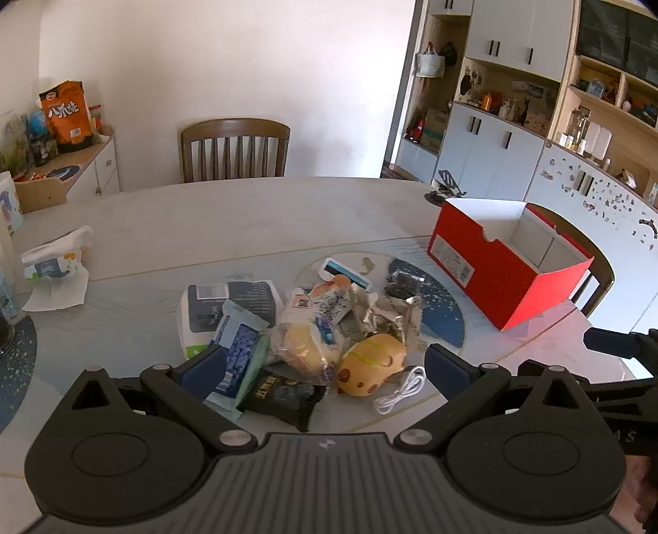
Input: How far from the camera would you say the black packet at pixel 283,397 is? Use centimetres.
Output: 25.4 centimeters
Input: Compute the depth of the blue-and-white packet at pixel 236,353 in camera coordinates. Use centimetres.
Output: 28.5 centimeters
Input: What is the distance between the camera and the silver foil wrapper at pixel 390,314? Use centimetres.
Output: 34.1 centimeters
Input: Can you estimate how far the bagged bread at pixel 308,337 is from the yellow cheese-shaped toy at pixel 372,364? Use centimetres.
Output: 6.6 centimeters
